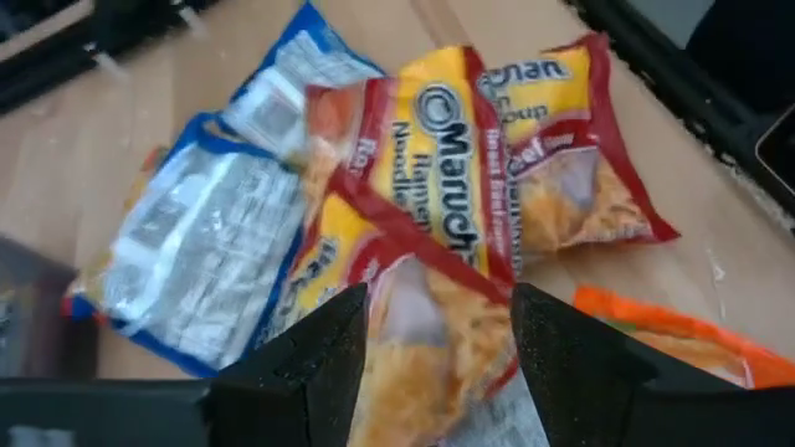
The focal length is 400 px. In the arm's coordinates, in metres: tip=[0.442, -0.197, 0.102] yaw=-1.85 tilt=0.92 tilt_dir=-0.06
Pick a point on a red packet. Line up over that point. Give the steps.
Red packet: pixel (429, 335)
Where the gripper would land: (455, 326)
Error right in the picture ≈ -0.009 m
Error up in the picture ≈ -0.002 m
Picture right, in the arm's axes = (cos(yaw), sin(yaw)) = (cos(-1.85), sin(-1.85)) = (-0.276, -0.961)
Picture up, in the arm's axes = (-sin(yaw), cos(yaw)) = (0.961, -0.276)
Move = error right · picture right + error up · picture up = -0.009 · (-0.276, -0.961) + (-0.002) · (0.961, -0.276) = (0.001, 0.009) m
Target = tip + move = (0.442, -0.197) + (0.001, 0.009) = (0.443, -0.188) m
Length of the move = √(0.001² + 0.009²) = 0.009 m
Lined up to begin with (within 0.02 m)? 0.009 < 0.02, so yes
